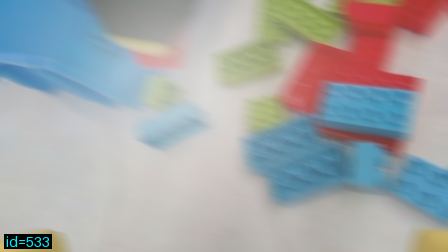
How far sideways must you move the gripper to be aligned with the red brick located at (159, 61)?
Left by 0.054 metres.

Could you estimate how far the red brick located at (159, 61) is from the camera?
0.244 metres.

